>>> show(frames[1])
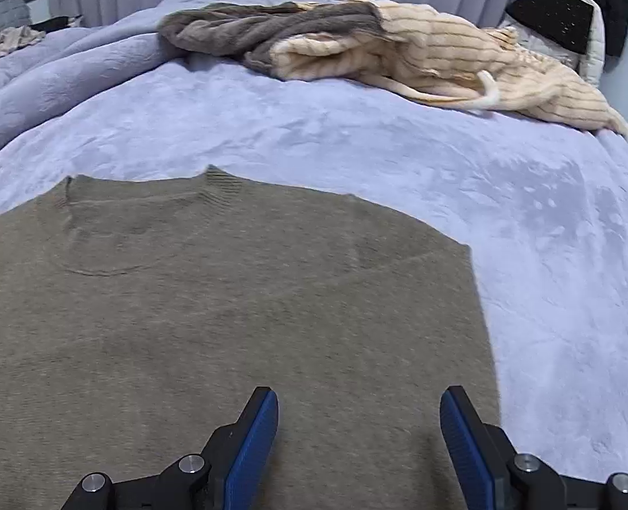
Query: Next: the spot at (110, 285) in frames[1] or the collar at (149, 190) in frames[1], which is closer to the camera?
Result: the spot at (110, 285) in frames[1]
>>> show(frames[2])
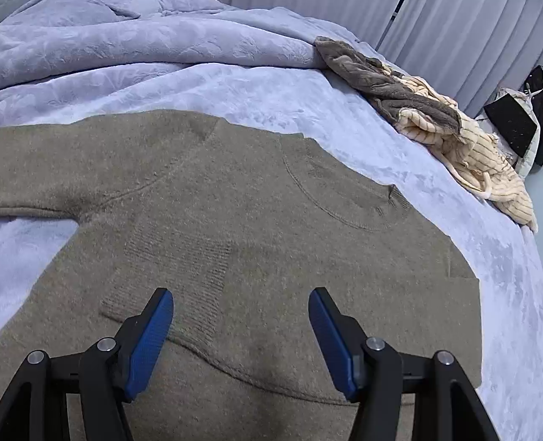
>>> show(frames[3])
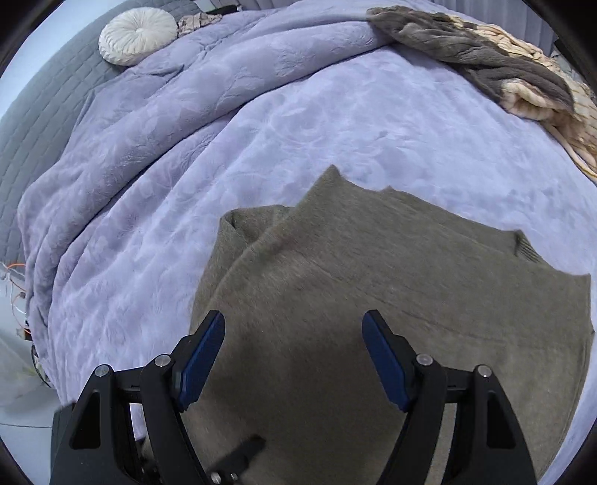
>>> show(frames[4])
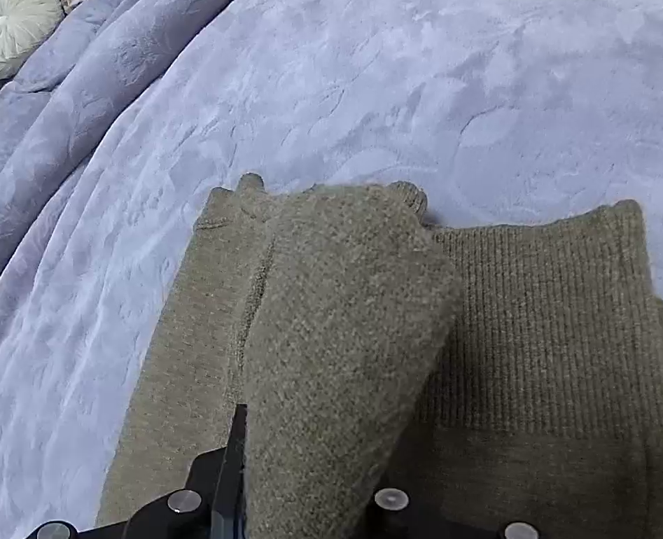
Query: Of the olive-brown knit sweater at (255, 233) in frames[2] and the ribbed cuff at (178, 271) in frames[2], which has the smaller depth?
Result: the ribbed cuff
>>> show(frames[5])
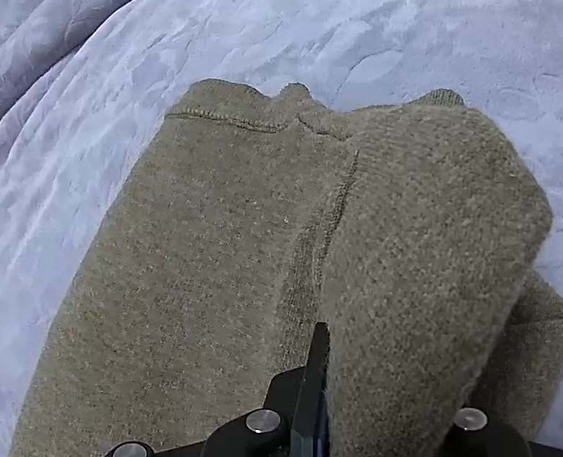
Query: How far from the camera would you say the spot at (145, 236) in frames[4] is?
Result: 29.0 centimeters
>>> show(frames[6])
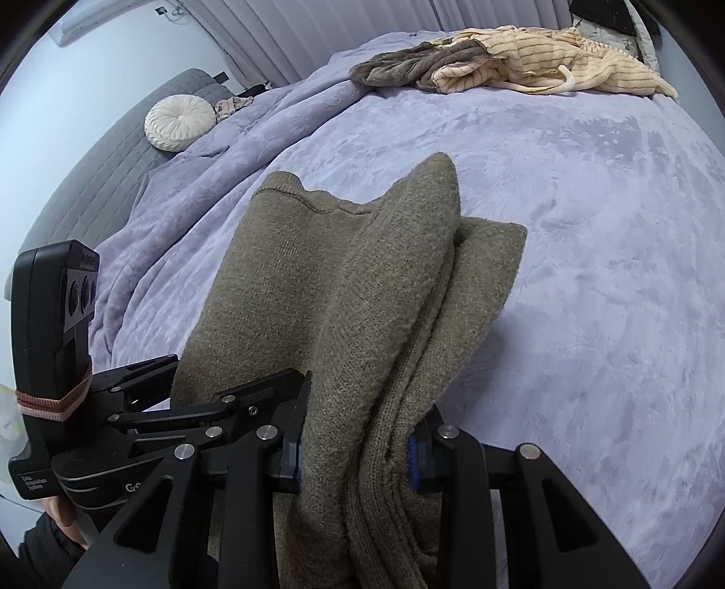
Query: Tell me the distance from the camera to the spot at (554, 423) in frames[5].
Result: 11.2 centimeters
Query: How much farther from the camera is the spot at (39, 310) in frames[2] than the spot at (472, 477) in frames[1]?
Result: 4.4 centimeters
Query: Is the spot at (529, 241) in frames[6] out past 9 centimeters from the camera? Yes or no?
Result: yes
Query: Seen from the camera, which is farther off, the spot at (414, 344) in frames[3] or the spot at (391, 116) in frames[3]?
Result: the spot at (391, 116) in frames[3]
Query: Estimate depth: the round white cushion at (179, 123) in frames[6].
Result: 88.9 centimeters
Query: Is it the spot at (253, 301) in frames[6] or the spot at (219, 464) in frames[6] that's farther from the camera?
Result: the spot at (253, 301) in frames[6]
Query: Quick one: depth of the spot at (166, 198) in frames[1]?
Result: 24.2 centimeters
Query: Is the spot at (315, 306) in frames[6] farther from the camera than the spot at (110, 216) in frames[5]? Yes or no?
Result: no
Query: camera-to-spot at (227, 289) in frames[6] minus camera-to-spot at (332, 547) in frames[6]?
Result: 9.2 centimeters
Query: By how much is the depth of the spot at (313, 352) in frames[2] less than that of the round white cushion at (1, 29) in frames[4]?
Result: 61.9 centimeters
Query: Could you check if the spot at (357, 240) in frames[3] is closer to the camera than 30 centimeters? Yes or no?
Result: yes
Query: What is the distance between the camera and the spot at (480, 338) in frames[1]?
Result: 16.9 centimeters
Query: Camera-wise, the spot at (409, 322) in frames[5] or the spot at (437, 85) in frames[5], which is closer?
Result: the spot at (409, 322) in frames[5]
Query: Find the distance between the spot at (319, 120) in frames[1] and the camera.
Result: 30.6 centimeters
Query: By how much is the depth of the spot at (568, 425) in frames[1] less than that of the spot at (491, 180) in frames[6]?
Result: 12.7 centimeters
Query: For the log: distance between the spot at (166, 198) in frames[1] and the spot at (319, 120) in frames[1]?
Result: 15.0 centimeters
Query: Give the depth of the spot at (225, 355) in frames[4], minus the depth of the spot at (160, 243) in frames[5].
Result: -3.8 centimeters
